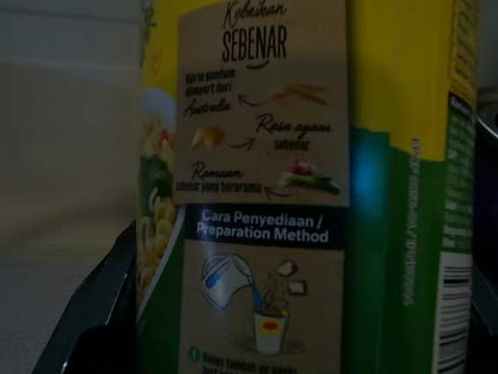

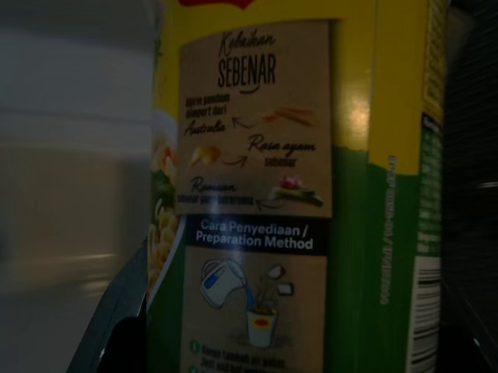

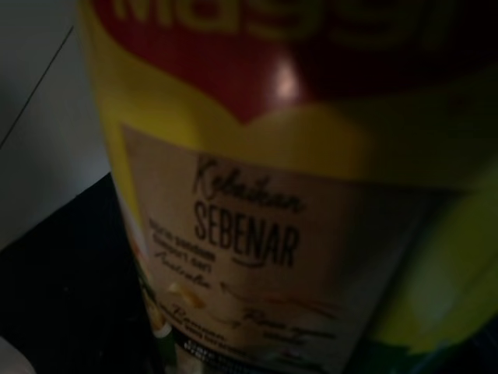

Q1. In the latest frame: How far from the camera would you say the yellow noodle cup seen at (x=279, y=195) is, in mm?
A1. 52 millimetres.

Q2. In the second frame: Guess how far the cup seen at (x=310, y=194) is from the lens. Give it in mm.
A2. 60 millimetres.

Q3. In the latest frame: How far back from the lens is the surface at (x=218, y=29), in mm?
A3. 46 millimetres.

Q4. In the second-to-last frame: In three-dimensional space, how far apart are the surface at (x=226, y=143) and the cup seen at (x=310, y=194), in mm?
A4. 19 millimetres.

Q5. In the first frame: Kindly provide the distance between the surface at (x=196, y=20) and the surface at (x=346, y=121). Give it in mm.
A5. 32 millimetres.

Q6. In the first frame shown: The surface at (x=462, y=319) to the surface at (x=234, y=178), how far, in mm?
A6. 47 millimetres.

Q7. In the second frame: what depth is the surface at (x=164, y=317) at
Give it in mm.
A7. 65 millimetres.

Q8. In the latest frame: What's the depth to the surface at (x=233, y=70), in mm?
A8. 48 millimetres.

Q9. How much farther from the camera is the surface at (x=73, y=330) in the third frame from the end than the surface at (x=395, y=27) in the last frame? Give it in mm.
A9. 22 millimetres.

